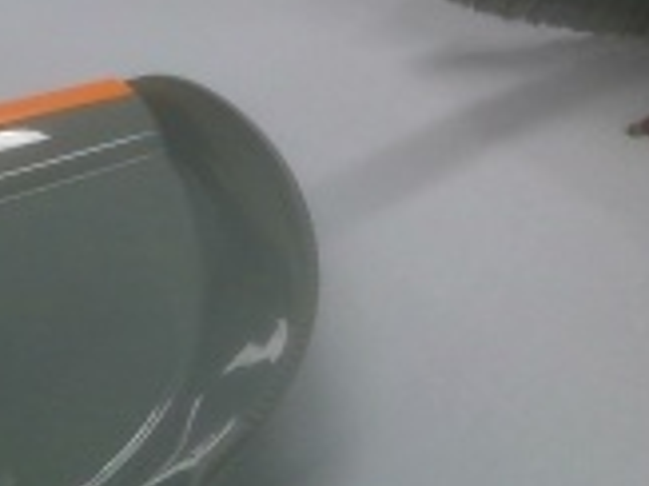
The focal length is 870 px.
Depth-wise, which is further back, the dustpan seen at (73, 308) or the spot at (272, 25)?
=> the spot at (272, 25)
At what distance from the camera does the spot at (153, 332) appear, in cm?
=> 19.9 cm
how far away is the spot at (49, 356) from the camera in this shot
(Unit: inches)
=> 7.4 in
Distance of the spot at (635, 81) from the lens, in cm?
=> 33.3 cm
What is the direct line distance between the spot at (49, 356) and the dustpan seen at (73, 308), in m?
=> 0.015 m
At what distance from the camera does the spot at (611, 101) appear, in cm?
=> 31.8 cm
